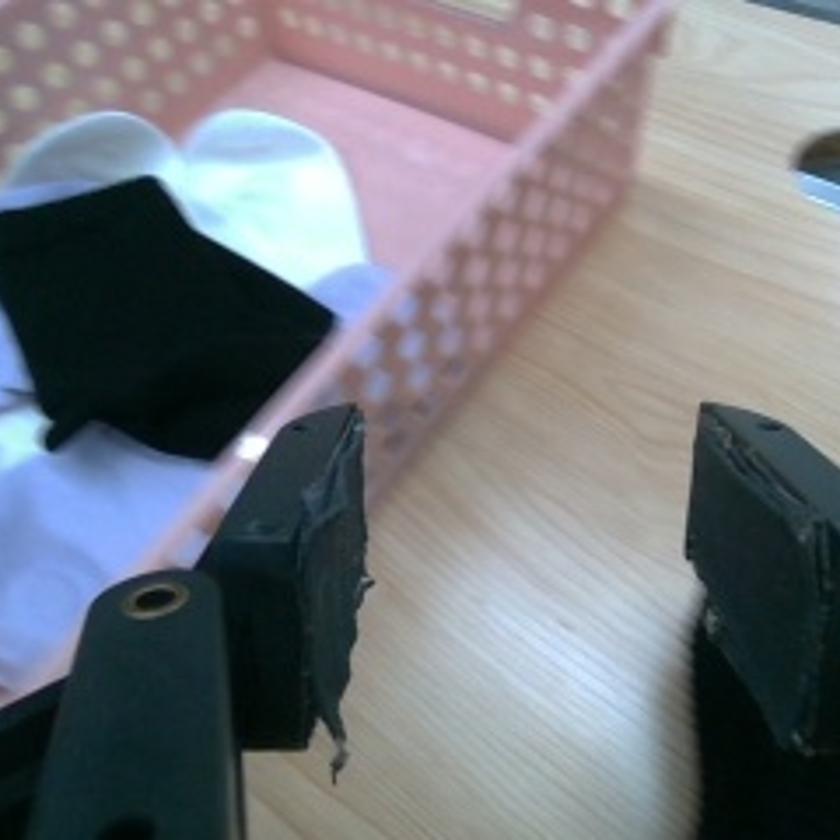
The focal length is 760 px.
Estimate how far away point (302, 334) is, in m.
0.233
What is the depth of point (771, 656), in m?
0.081
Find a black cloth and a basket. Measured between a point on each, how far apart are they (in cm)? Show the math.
Black cloth: pixel (162, 330), depth ≈ 24.8 cm
Basket: pixel (474, 103), depth ≈ 31.1 cm
Difference across the image ≈ 14.4 cm
Depth difference = 31.1 - 24.8 = 6.3 cm
Total distance = √(difference across the image² + depth difference²) = √(14.4² + 6.3²) = 15.7 cm
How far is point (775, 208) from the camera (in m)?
0.283
